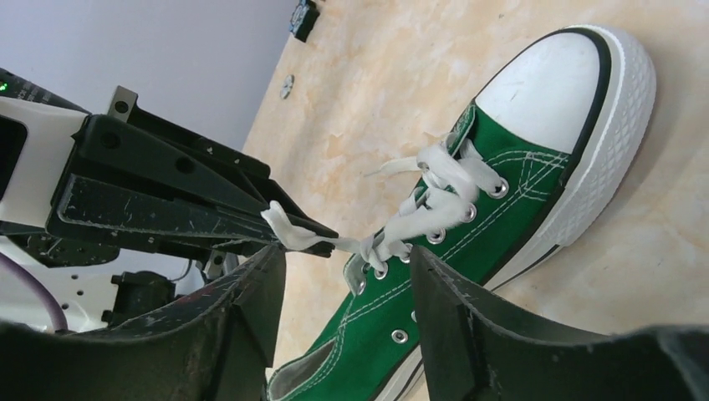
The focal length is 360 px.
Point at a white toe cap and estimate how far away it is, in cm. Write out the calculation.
Pixel: (535, 99)
Edge pixels: (518, 136), (570, 31)
Size in the image = √((570 - 518)² + (136 - 31)²) = 117 px
Physical size ≈ 5.1 cm
Depth = focal length × physical size / size in the image = 360 × 5.1 / 117 = 15.7 cm
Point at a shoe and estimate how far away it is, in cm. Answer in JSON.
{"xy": [527, 164], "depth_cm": 15.3}
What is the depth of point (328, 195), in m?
0.375
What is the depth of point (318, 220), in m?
0.377
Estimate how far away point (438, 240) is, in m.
0.168
